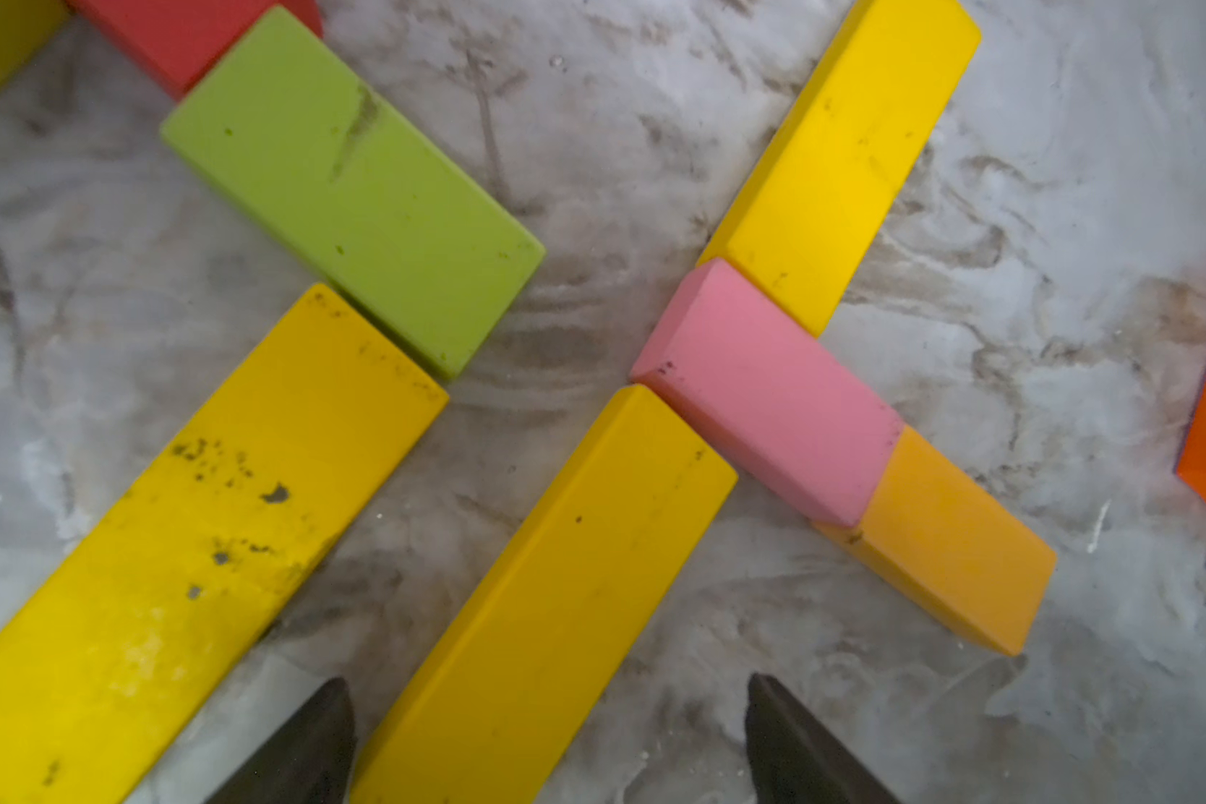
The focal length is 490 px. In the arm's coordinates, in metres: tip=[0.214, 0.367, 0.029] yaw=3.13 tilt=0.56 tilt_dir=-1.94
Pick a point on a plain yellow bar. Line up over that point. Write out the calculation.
Plain yellow bar: pixel (544, 621)
Spot straight below the gripper: (556, 704)
Offset right in the picture ≈ -0.003 m
Offset up in the picture ≈ 0.016 m
Picture right, in the arm's axes = (cos(yaw), sin(yaw)) = (cos(3.13), sin(3.13)) = (-1.000, 0.012)
Picture up, in the arm's axes = (-sin(yaw), cos(yaw)) = (-0.012, -1.000)
Move = offset right * picture right + offset up * picture up = -0.003 * (-1.000, 0.012) + 0.016 * (-0.012, -1.000) = (0.003, -0.016) m
Goal = tip + move = (0.214, 0.367) + (0.003, -0.016) = (0.217, 0.351) m
Length of the move = sqrt(0.003^2 + (-0.016)^2) = 0.016 m
Lined up to begin with (within 0.02 m)? 0.016 < 0.02, so yes
